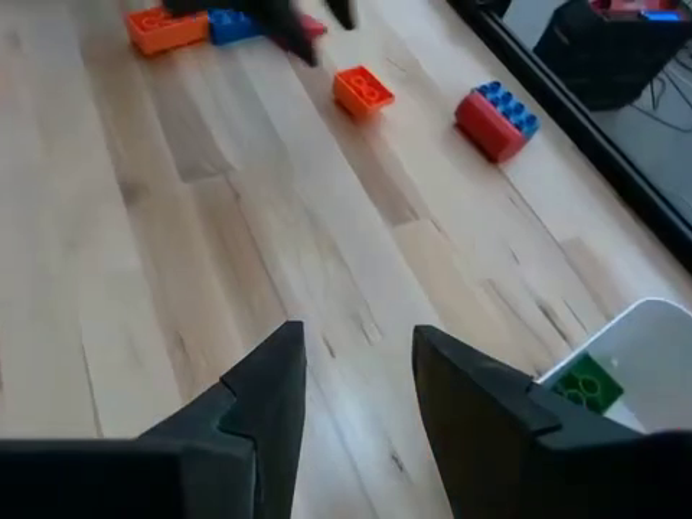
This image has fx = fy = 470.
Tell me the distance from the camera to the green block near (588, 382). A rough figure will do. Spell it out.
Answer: twenty-nine centimetres
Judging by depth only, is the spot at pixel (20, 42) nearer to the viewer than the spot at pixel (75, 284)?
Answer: no
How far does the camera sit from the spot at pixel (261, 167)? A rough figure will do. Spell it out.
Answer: thirty-six centimetres
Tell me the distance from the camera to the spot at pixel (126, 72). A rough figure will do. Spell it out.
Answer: thirty-nine centimetres
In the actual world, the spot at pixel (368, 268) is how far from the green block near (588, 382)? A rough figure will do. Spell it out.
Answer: sixteen centimetres
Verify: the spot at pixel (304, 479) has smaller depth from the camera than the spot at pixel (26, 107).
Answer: yes
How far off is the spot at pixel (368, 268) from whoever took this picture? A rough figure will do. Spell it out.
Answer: thirty-four centimetres
